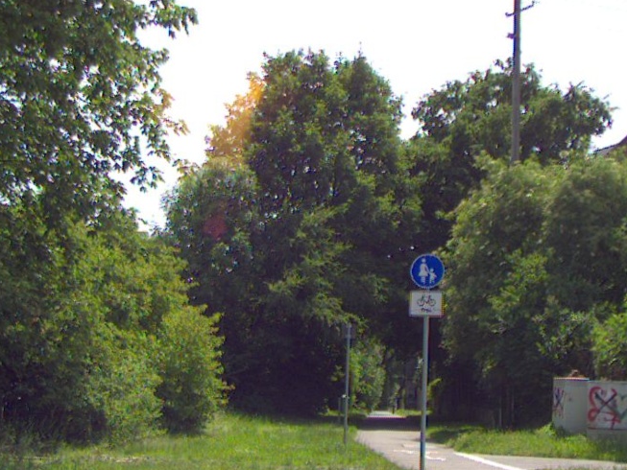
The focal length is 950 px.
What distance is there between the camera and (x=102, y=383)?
729 inches

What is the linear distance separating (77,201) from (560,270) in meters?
18.5

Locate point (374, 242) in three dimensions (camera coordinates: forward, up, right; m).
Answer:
(42.43, -0.35, 2.57)

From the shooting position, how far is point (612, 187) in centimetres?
2990

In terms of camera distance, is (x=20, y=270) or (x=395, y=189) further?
(x=395, y=189)

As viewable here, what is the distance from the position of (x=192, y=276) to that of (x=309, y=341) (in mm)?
7460

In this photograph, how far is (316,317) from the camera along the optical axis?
3703 cm

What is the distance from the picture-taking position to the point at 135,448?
1754 cm

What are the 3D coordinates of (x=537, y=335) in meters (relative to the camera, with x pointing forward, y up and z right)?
(26.14, -2.61, 5.83)

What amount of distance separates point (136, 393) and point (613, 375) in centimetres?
1050

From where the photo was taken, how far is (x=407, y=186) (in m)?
41.7

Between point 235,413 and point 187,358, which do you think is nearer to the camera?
point 187,358

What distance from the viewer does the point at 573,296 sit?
27517 mm

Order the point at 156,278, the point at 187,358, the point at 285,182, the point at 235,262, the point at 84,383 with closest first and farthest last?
the point at 84,383
the point at 187,358
the point at 156,278
the point at 235,262
the point at 285,182

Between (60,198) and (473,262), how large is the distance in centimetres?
1929

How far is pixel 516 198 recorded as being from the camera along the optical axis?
30.5 meters

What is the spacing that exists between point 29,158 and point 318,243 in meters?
24.0

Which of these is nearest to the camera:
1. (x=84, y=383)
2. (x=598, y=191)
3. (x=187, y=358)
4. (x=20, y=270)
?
(x=20, y=270)

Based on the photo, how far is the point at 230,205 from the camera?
119 ft

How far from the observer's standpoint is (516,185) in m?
31.1

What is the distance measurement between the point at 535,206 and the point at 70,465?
19884 mm

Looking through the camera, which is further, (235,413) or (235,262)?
(235,262)

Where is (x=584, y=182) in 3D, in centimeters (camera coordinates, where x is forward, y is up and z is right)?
(2923, 134, 763)
